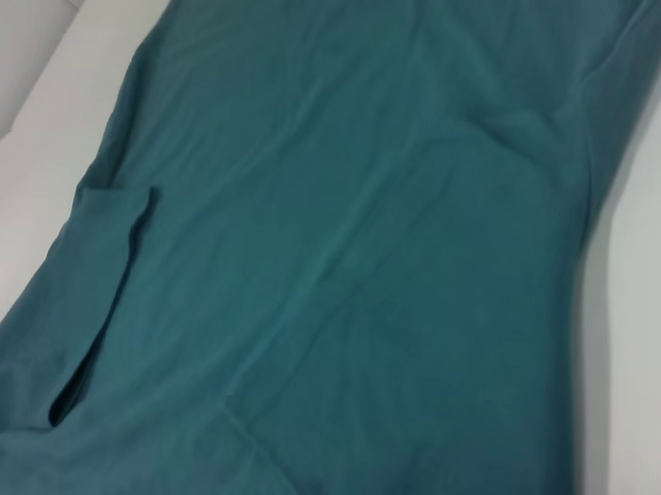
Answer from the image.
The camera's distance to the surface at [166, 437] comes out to 33.0 centimetres.
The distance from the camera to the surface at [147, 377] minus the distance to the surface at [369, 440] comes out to 11.3 centimetres.
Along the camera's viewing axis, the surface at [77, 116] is 69.3 centimetres out.
